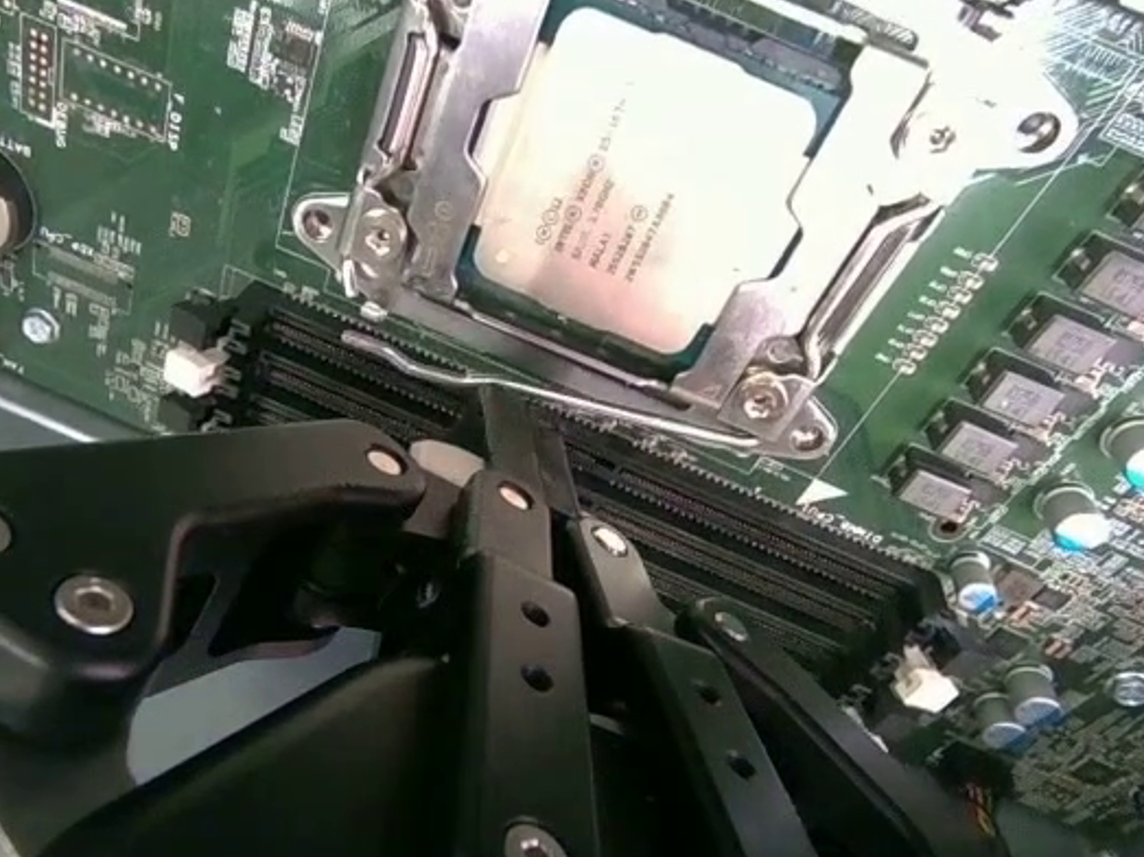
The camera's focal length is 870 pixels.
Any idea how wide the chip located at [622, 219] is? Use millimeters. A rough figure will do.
It's about 48 millimeters across.

